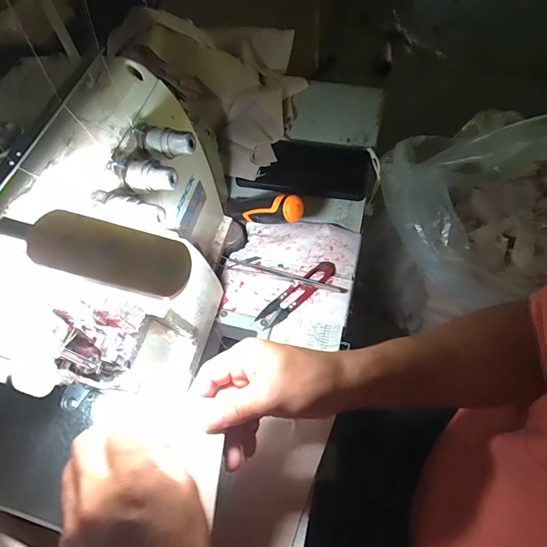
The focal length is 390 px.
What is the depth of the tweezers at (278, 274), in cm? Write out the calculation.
Edges: (223, 259), (348, 291)
Real span parallel to the image plane ≈ 14.3 cm
Span in pixels = √((348 − 223)² + (291 − 259)²) = 129 px
Depth = focal length × real span ÷ span in pixels = 390 × 14.3 ÷ 129 = 43.2 cm
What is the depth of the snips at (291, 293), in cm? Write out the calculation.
Edges: (261, 325), (334, 264)
Real span parallel to the image plane ≈ 10.5 cm
Span in pixels = √((334 − 261)² + (325 − 264)²) = 95 px
Depth = focal length × real span ÷ span in pixels = 390 × 10.5 ÷ 95 = 43.1 cm
